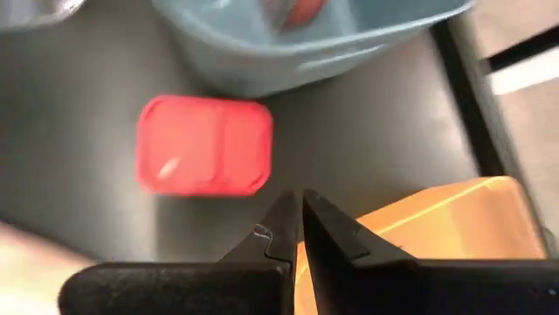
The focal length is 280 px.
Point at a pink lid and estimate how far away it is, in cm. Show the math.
Location: (205, 145)
Opposite edges: (201, 195), (206, 98)
Apparent span = √((206 - 201)² + (195 - 98)²) = 97 px
Actual span ≈ 5.0 cm
Depth = focal length · actual span / apparent span = 280 · 5.0 / 97 = 14.4 cm
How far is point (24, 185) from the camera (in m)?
0.195
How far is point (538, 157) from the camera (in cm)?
147.6
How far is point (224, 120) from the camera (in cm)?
14.6
